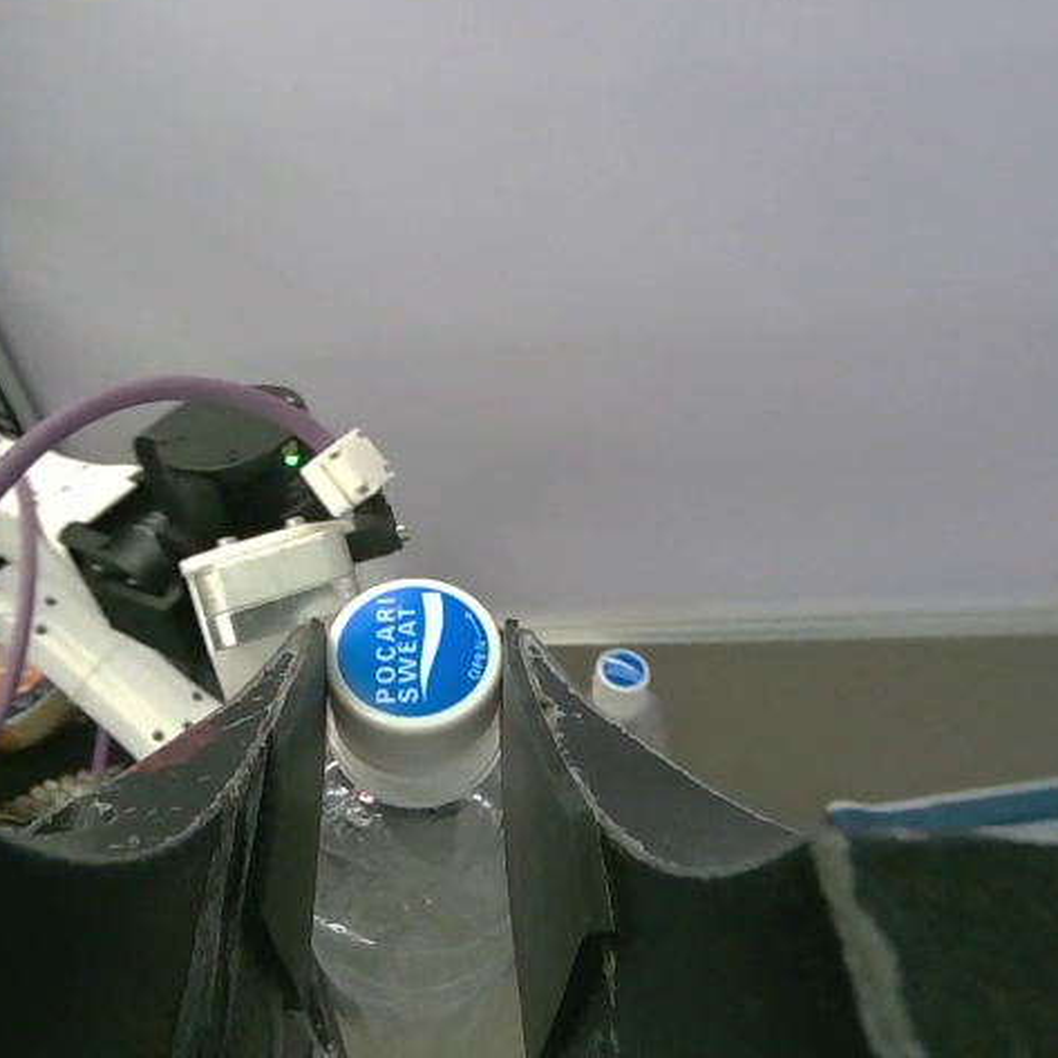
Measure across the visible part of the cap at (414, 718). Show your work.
True size ≈ 3.6 cm
Opposite edges: (414, 580), (414, 806)
Apparent size = 806 − 580 = 226 px
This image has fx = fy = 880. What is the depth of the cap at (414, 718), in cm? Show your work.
Depth = focal length × true size / apparent size = 880 × 3.6 / 226 = 14.0 cm
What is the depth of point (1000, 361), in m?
0.659
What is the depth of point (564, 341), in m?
0.686
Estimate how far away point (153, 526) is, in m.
0.391
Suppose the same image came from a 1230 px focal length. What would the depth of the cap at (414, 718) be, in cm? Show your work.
Depth = focal length × true size / apparent size = 1230 × 3.6 / 226 = 19.6 cm
